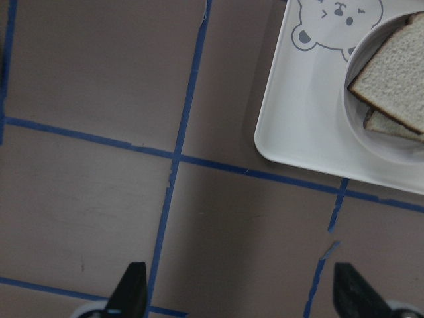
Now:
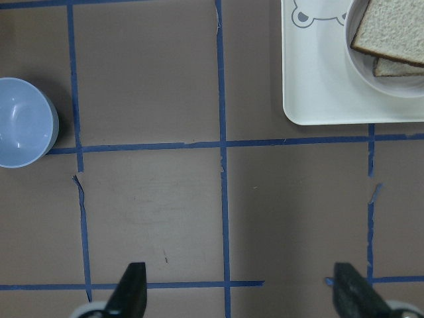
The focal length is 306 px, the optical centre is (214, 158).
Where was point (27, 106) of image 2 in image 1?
out of view
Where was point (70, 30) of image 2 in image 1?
out of view
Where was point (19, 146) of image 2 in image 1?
out of view
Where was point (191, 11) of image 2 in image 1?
out of view
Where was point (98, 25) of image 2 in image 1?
out of view
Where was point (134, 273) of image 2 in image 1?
on the gripper
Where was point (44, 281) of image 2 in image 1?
out of view
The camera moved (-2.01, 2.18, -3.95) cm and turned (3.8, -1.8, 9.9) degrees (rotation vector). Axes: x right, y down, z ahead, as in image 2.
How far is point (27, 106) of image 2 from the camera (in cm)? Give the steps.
In image 1: out of view, so can't triangulate
Depth by eye ≈ 51.2 cm
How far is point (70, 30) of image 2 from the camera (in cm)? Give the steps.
In image 1: out of view, so can't triangulate
Depth by eye ≈ 50.5 cm
